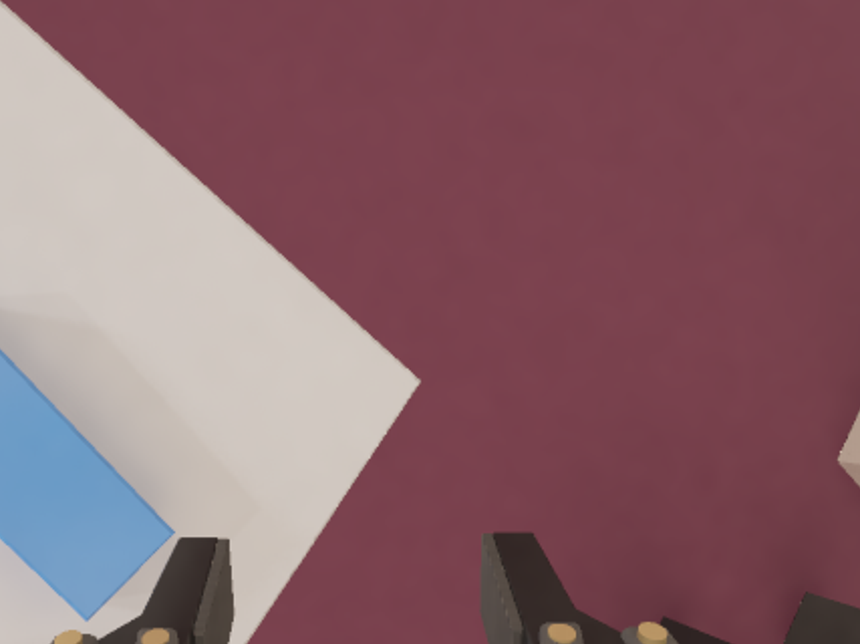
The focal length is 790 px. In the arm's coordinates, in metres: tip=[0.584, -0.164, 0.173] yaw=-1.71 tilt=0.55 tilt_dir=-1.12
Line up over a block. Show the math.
Block: pixel (11, 457)
Going straight down, the gripper lands at: (191, 473)
Offset right in the picture ≈ -0.063 m
Offset up in the picture ≈ 0.015 m
Picture right, in the arm's axes = (cos(yaw), sin(yaw)) = (cos(-1.71), sin(-1.71)) = (-0.139, -0.990)
Picture up, in the arm's axes = (-sin(yaw), cos(yaw)) = (0.990, -0.139)
Move = offset right * picture right + offset up * picture up = -0.063 * (-0.139, -0.990) + 0.015 * (0.990, -0.139) = (0.024, 0.060) m
Target = tip + move = (0.584, -0.164) + (0.024, 0.060) = (0.608, -0.104) m
Distance to move = sqrt(0.024^2 + 0.060^2) = 0.065 m
Lined up already (within 0.02 m)? 0.065 >= 0.02, so no
